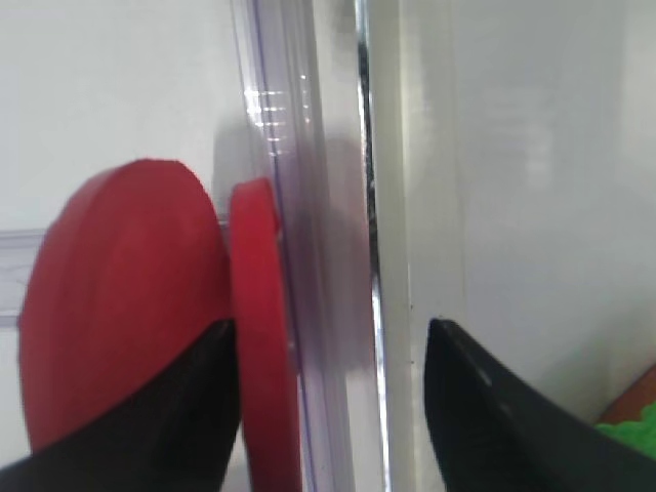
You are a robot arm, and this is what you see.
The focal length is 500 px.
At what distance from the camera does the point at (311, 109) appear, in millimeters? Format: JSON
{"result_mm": 144}

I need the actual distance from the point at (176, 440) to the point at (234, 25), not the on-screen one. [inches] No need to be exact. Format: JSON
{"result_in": 4}

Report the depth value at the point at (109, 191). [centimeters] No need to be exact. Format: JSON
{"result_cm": 10}

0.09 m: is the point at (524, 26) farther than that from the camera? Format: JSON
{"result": true}

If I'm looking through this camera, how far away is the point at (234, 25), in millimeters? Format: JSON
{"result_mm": 141}

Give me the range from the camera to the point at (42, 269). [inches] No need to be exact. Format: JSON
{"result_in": 3}

